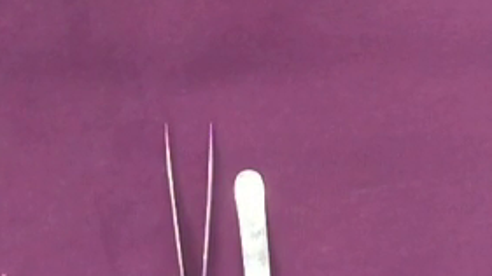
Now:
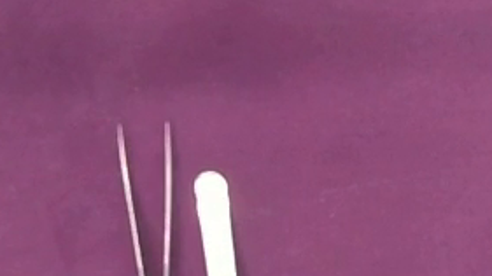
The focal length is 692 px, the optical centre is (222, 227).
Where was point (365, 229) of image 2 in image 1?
[393, 229]
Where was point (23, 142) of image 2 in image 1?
[75, 139]
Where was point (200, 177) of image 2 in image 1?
[239, 175]
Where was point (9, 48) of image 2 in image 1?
[67, 50]
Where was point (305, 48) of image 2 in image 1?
[341, 55]
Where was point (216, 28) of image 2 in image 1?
[259, 35]
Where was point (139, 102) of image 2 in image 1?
[185, 103]
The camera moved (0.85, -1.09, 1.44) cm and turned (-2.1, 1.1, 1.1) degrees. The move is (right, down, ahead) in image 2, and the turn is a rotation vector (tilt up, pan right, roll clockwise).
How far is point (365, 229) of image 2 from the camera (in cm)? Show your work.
In image 1: (393, 229)
Lens distortion: small
With the camera's turn undone = (393, 229) rotated by (2.1, -1.1, -1.1) degrees = (379, 201)
Disparity in y = 201 − 229 = -28 px
Pixels from centre = 201 − 227 = -26 px
Depth = (focal length × move down − pixels from centre × move ahead) ÷ disparity = (692 × (-1.09) − (-26) × 1.44) ÷ (-28) = (-754.28 − (-37.44)) ÷ (-28) = -716.84 ÷ (-28) = 25.6 cm
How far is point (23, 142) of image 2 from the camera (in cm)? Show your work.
In image 1: (75, 139)
Lens distortion: small
With the camera's turn undone = (75, 139) rotated by (2.1, -1.1, -1.1) degrees = (58, 116)
Disparity in x = 58 − 23 = 35 px
Pixels from centre = 58 − 222 = -164 px
Depth = (focal length × move right − pixels from centre × move ahead) ÷ disparity = (692 × 0.85 − (-164) × 1.44) ÷ 35 = (588.2 − (-236.16)) ÷ 35 = 824.36 ÷ 35 = 23.6 cm
